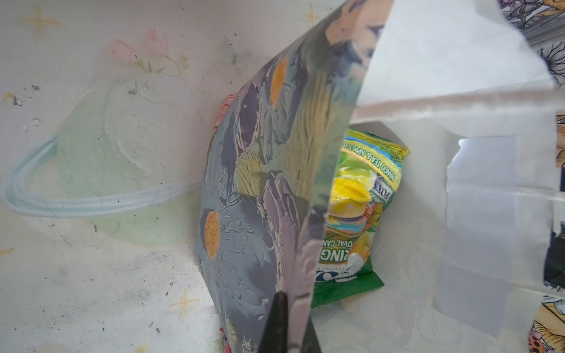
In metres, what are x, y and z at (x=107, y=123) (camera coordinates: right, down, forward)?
(-0.188, -0.053, 0.255)

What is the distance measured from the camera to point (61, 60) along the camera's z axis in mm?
239

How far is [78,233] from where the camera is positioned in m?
0.25

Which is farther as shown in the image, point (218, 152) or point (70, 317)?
point (70, 317)

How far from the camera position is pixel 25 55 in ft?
0.75

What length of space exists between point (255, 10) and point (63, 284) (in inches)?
14.79

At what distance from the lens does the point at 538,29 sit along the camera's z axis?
1.777 ft

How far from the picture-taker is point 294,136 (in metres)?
0.08

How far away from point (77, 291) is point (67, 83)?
0.20 metres

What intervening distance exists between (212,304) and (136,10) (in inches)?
13.38

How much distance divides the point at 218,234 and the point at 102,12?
26.0cm

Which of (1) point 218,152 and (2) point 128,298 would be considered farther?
(2) point 128,298

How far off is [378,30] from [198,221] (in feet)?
0.84

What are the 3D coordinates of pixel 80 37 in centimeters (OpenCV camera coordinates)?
(-20.6, -13.3, 24.4)

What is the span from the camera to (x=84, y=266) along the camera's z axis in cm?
25.1

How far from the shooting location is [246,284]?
0.13m

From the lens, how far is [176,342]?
28.7 centimetres

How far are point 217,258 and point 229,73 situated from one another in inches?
8.91

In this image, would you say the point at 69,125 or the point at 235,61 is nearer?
the point at 69,125

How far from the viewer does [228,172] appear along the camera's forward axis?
6.16 inches

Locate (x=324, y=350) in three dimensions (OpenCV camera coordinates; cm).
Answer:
(5.7, 21.7, 29.6)
